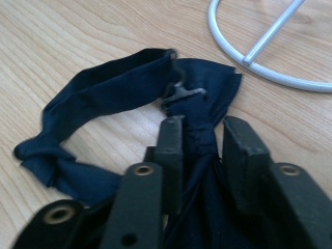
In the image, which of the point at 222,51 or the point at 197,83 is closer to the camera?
the point at 197,83

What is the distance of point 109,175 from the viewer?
91mm

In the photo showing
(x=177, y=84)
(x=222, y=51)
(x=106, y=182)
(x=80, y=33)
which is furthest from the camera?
(x=80, y=33)

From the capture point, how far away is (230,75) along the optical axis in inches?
4.74

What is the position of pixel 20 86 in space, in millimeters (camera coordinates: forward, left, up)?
(149, 91, 24)

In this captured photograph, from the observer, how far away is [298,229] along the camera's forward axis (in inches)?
1.86

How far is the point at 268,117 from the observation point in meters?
0.117

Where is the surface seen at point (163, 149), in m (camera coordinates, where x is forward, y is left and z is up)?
(0.076, 0.001, -0.008)

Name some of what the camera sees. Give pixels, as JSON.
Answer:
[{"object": "dark bow tie", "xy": [121, 93]}]

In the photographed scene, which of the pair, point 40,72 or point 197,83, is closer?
point 197,83

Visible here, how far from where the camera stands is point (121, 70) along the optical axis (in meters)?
0.121

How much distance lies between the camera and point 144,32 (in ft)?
0.538

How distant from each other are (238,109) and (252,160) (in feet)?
0.158

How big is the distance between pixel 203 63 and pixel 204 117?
0.038 meters

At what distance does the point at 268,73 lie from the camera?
12.6 centimetres

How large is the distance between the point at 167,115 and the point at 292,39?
106 millimetres

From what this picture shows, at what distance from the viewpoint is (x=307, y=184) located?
0.194 feet
